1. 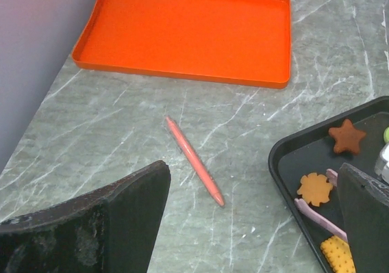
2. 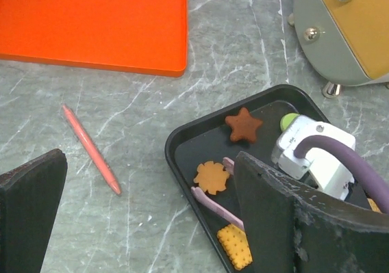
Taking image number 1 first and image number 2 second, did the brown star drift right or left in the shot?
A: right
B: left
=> B
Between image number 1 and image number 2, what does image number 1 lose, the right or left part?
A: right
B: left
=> A
